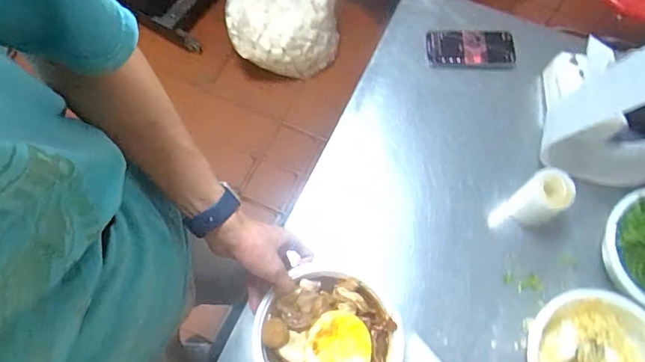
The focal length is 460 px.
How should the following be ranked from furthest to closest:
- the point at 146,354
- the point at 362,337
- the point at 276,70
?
1. the point at 276,70
2. the point at 362,337
3. the point at 146,354

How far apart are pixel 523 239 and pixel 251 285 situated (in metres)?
0.39

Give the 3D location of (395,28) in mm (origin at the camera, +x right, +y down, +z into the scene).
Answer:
(123, -258, 770)

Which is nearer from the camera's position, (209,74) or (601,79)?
(601,79)

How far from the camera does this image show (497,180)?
683 mm

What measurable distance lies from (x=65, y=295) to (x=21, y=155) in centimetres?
12.1

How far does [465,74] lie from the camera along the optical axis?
0.75 meters

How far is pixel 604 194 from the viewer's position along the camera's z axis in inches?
26.50

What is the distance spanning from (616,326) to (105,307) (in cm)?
58.3

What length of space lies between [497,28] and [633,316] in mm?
491

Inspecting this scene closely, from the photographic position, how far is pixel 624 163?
2.260 ft

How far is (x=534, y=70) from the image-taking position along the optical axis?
0.74 metres

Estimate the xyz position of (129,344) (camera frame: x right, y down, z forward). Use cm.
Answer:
(-17.5, 14.8, 41.3)

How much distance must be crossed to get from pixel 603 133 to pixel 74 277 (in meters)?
0.73

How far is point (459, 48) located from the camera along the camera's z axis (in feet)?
2.49

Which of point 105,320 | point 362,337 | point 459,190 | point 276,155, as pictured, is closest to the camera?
point 105,320

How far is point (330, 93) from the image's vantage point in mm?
1721

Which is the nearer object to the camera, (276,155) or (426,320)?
(426,320)

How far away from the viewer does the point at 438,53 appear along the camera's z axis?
757 mm

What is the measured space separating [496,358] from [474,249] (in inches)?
5.70

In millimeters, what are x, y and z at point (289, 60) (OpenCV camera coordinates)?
(-111, -414, 1561)

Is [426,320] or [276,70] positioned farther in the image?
[276,70]

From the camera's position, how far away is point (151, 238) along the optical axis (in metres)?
0.43
